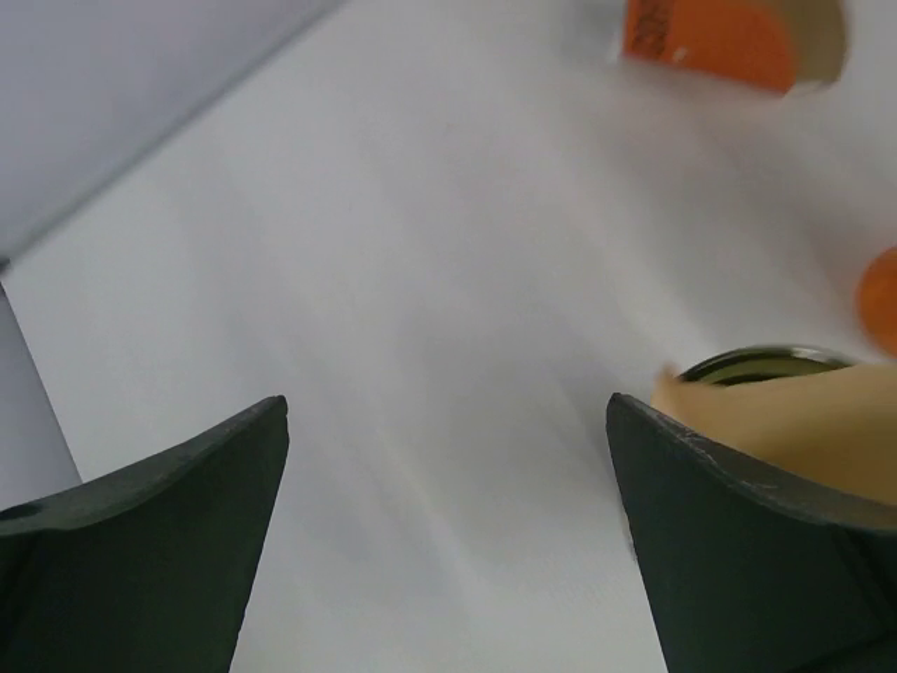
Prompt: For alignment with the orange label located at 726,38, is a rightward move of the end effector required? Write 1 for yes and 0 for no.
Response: 1

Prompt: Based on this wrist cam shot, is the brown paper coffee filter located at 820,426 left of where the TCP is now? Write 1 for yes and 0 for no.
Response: 0

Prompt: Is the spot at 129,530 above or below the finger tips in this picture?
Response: Below.

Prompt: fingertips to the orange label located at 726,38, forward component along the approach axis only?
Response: Roughly 31.3 cm.

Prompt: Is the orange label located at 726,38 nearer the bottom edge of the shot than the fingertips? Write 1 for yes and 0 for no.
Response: 0.

